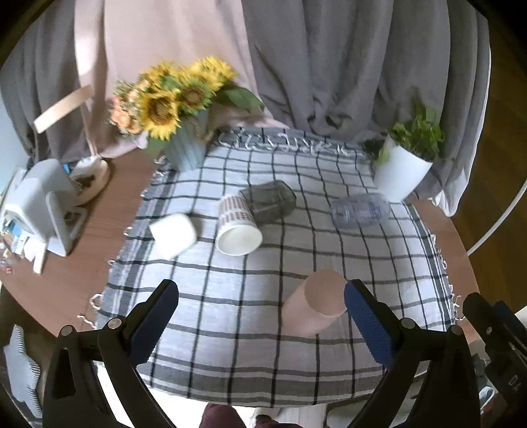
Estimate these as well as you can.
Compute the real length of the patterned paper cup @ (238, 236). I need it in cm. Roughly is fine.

About 10 centimetres.

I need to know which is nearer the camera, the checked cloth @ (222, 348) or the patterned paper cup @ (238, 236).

Pretty sure it's the checked cloth.

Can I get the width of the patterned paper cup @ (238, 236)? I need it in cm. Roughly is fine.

Roughly 6 centimetres.

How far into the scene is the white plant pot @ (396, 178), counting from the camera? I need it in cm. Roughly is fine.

Depth: 41 centimetres.

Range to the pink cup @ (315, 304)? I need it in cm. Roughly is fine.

19 centimetres or so.

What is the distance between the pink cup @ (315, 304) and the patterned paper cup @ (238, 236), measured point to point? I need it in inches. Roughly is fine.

About 6 inches apart.

